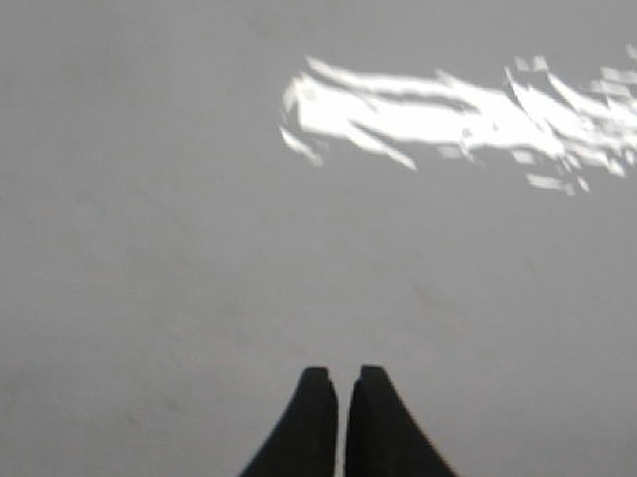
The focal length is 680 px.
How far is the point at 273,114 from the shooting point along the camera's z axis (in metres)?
0.239

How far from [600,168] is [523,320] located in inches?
2.55

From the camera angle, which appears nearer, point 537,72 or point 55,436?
point 55,436

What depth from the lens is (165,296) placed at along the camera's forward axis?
0.729 ft

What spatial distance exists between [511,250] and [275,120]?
9.4 cm

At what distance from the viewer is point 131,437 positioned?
0.212 meters

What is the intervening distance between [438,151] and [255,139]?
0.065m

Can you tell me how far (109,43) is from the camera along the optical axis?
24.0 centimetres

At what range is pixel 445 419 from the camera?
0.720 feet

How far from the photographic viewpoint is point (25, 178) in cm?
22.7

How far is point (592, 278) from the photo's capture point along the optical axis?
0.234 m

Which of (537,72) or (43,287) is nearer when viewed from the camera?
(43,287)

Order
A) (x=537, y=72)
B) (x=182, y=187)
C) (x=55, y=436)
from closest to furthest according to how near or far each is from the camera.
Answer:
(x=55, y=436)
(x=182, y=187)
(x=537, y=72)

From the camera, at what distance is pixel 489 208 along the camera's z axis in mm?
237

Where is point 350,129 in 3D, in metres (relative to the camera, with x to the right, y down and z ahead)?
(0.011, -0.039, 0.240)

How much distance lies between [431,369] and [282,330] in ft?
0.165

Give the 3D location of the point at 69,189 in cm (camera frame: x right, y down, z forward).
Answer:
(-8.2, -1.6, 22.8)

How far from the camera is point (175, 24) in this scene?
244 mm

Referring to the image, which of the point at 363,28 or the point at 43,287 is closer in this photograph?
the point at 43,287

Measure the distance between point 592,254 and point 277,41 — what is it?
13.6cm

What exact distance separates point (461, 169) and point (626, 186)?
6.1cm

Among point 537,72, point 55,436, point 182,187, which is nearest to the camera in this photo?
point 55,436

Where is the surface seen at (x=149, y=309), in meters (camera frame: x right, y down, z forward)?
(-0.054, 0.023, 0.221)
